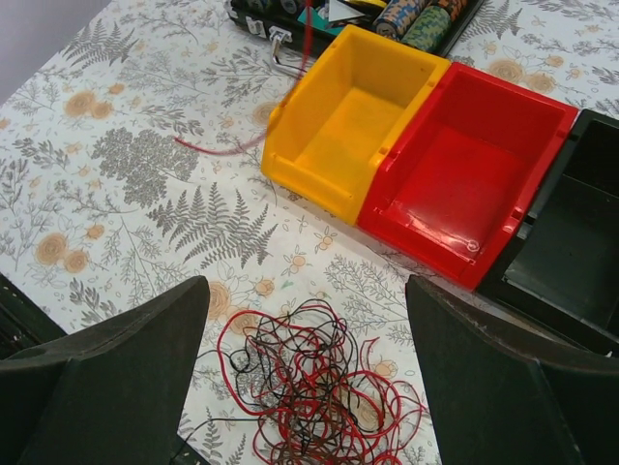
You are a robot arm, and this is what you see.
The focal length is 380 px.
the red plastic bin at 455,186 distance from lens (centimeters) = 39.8
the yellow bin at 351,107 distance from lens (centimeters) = 45.7
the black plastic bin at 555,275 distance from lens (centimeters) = 34.8
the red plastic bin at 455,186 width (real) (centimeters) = 12.0
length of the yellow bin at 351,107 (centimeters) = 18.4
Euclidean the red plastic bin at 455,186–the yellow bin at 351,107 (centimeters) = 15.7
